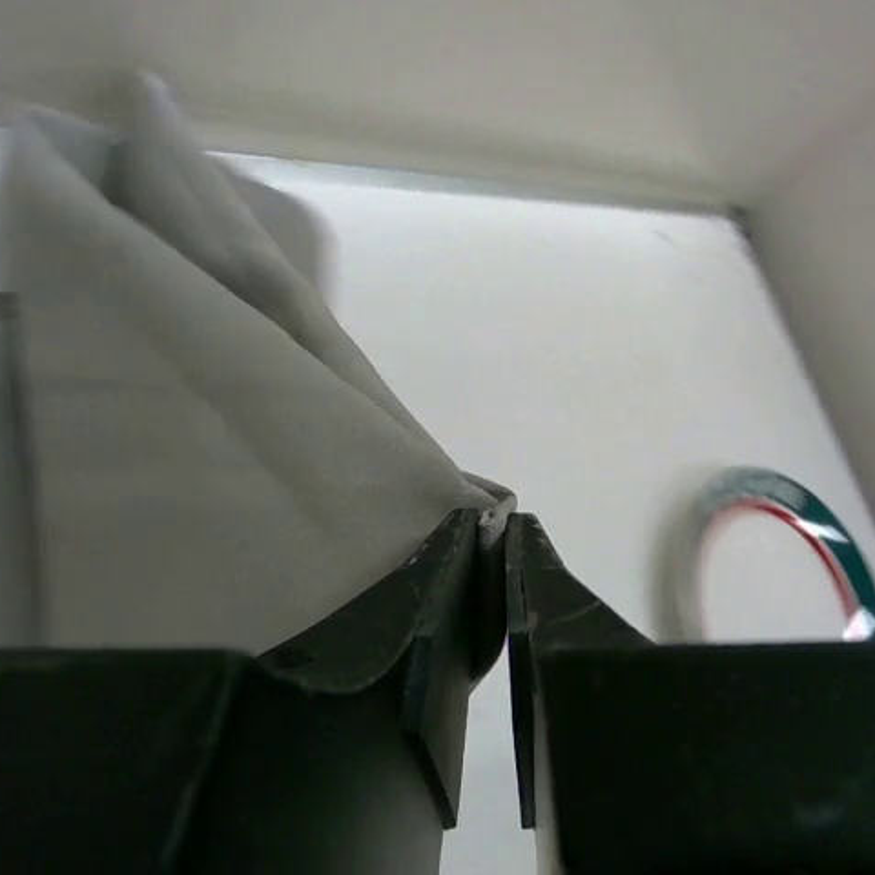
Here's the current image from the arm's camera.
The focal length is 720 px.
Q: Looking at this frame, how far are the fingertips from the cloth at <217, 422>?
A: My estimate: 22.4 centimeters.
